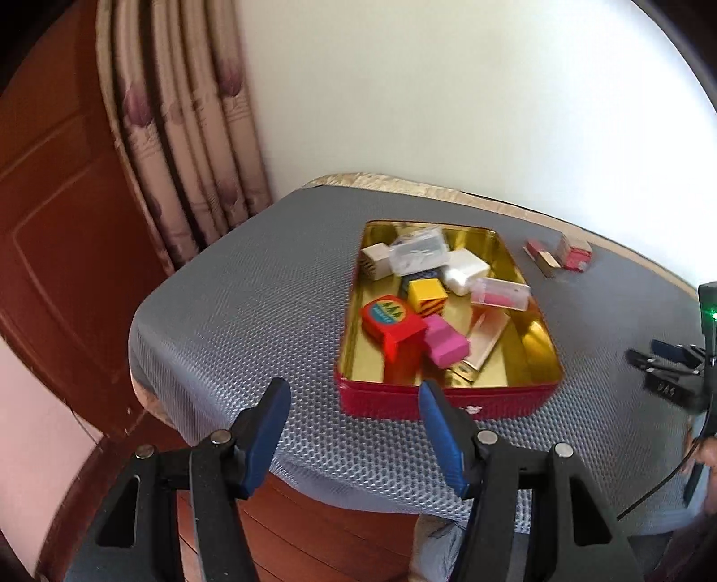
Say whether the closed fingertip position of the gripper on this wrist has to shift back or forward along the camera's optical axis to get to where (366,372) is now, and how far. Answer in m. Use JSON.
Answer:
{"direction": "forward", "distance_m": 0.103}

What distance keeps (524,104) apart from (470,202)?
243 millimetres

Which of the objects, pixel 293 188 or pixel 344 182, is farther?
pixel 293 188

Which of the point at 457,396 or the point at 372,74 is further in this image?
the point at 372,74

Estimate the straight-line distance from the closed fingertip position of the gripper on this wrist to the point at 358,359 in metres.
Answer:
0.12

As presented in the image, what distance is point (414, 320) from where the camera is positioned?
0.662ft

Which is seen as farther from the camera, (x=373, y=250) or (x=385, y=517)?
(x=385, y=517)

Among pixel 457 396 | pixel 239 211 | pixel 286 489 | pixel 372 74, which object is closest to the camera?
pixel 457 396

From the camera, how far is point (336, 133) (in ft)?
2.11

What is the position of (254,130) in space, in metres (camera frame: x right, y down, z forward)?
(-0.312, -0.543, 0.686)

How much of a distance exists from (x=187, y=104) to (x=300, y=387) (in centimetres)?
75.5

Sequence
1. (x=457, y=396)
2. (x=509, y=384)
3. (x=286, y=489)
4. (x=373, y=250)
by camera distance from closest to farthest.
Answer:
(x=457, y=396) → (x=509, y=384) → (x=373, y=250) → (x=286, y=489)

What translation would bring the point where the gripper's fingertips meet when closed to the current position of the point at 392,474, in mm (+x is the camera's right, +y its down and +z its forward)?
(26, 82, 37)

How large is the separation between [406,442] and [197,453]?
6.23 inches

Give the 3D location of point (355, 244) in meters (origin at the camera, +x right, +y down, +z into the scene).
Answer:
(-0.001, -0.087, 0.380)

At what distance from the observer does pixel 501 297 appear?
228 millimetres

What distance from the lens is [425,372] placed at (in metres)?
0.23

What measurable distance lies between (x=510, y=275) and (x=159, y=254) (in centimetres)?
80.9

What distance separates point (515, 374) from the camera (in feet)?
0.71

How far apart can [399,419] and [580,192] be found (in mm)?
539

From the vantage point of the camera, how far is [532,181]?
0.43 meters

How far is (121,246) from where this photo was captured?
564mm

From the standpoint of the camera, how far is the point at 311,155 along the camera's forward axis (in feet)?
2.42

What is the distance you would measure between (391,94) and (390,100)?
16 mm

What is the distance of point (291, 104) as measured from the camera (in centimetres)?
65.0

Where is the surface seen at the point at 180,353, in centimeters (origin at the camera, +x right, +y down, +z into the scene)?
(-19.2, 5.1, 25.8)

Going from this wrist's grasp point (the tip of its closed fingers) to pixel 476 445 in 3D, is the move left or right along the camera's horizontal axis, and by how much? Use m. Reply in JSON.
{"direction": "right", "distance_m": 0.037}
